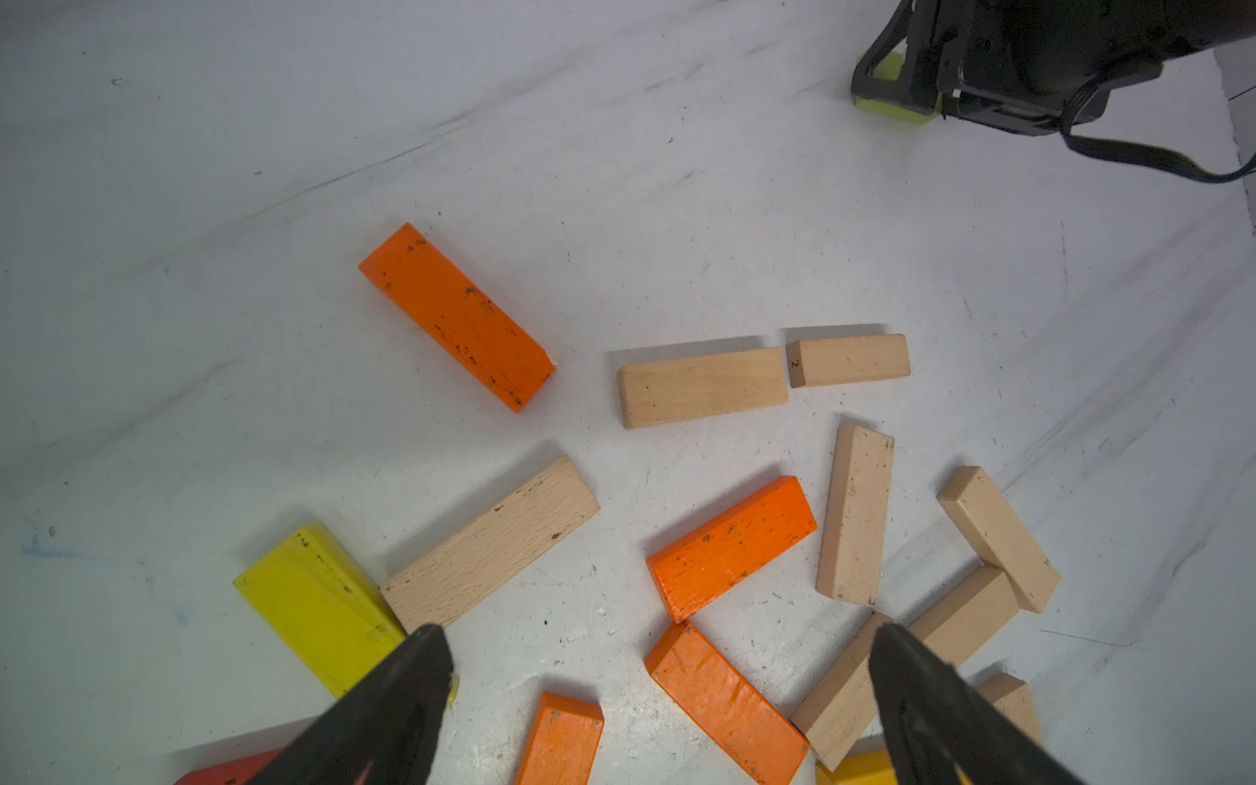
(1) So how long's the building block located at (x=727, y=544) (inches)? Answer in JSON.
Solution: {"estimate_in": 3.5}
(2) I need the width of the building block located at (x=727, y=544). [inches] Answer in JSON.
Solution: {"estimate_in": 1.3}
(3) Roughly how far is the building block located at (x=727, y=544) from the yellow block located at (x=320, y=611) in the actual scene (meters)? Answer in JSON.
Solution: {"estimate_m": 0.174}
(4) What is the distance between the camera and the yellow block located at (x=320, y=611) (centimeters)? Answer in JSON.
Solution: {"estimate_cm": 17.0}
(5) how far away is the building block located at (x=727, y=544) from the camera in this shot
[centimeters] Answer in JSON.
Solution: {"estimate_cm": 21.9}
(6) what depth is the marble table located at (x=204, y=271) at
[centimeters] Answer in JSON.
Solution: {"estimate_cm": 18.4}
